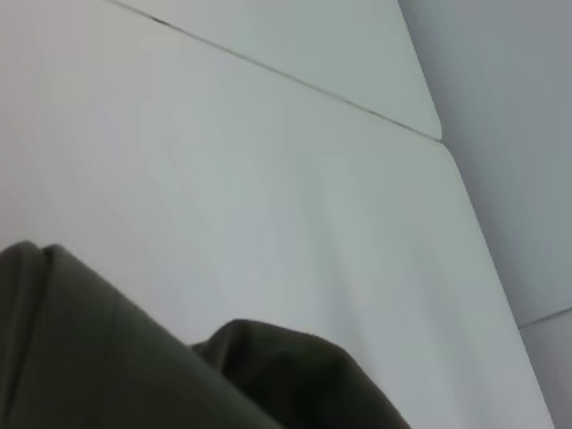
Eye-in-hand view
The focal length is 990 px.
Q: Give the depth of pixel (x=383, y=247) relative to the camera.
A: Pixel (x=383, y=247) sits about 753 millimeters away.
Q: From the camera, how far is pixel (x=33, y=204)?
A: Roughly 441 millimeters.
Q: Please compute the straight-line distance between pixel (x=488, y=181) and pixel (x=114, y=170).
A: 581 millimeters or so.
